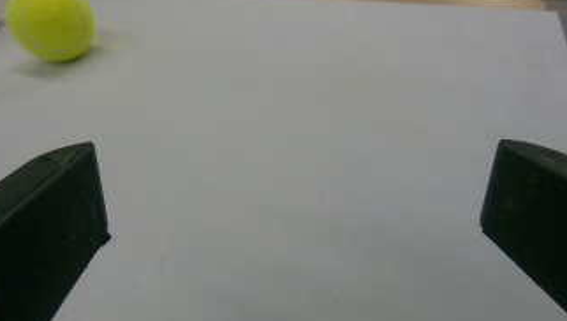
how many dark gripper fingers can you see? there are two dark gripper fingers.
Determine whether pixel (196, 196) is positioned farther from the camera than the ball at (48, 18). No.
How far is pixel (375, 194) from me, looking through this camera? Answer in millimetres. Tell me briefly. 190 millimeters, roughly.
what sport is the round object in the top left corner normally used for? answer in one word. tennis
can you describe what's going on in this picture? a mostly empty, pale grey-white flat surface fills the view, with a yellow-green tennis ball near the top left corner. two dark gripper fingers poke in from the left and right edges, and there's nothing between them.
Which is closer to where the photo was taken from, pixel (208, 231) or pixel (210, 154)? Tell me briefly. That would be pixel (208, 231).
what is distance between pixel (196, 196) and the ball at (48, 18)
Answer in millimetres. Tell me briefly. They're about 214 millimeters apart.
